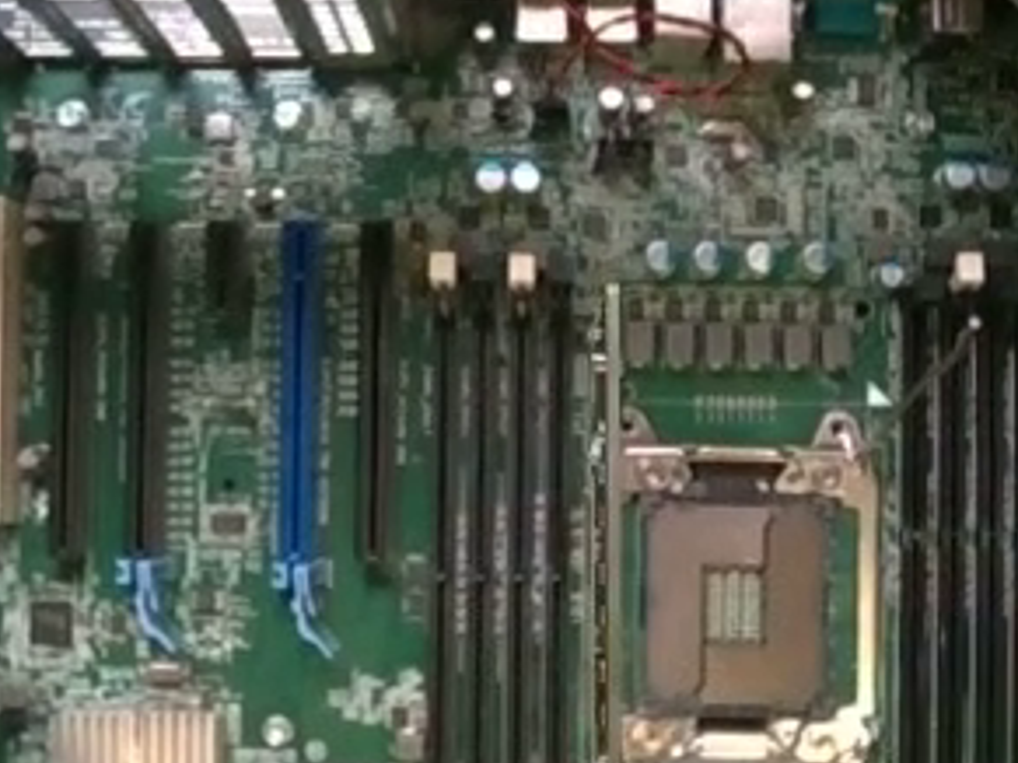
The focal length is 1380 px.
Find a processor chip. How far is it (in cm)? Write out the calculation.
Location: (736, 568)
Edge pixels: (734, 502), (734, 719)
Size in the image = 719 − 502 = 217 px
Physical size ≈ 5.8 cm
Depth = focal length × physical size ÷ size in the image = 1380 × 5.8 ÷ 217 = 36.9 cm
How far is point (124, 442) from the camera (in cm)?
36.6
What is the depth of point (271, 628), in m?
0.370
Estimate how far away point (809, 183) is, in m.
0.371
